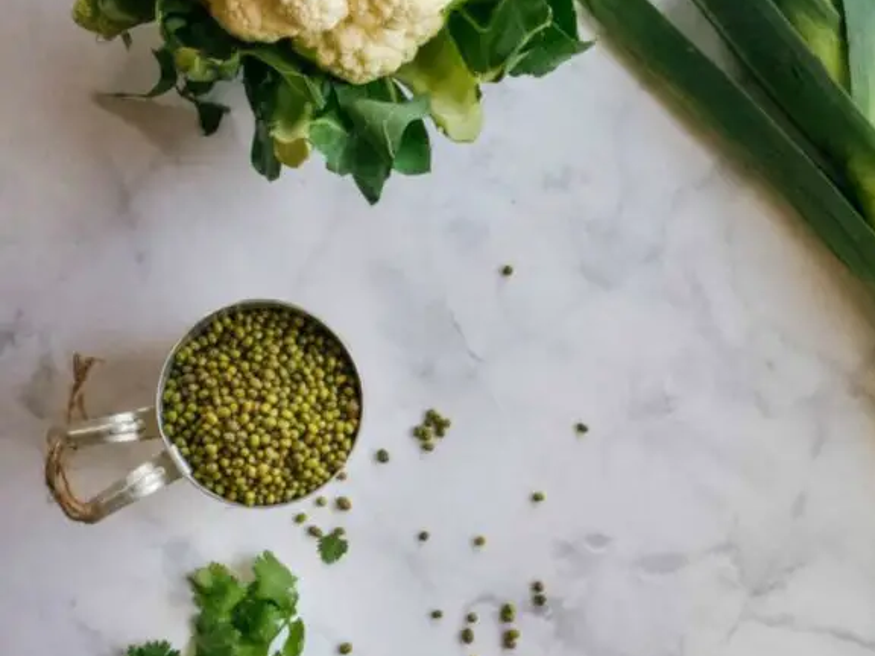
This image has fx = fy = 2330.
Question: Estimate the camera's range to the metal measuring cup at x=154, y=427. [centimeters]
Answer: It's 86.0cm away.

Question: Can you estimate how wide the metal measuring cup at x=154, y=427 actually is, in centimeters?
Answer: The metal measuring cup at x=154, y=427: about 6.9cm.

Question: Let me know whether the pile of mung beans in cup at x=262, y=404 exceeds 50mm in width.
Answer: yes

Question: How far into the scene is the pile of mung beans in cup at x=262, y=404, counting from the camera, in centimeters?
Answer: That's 85.3cm.

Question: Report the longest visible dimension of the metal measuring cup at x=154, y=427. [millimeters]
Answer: Roughly 120mm at its longest.

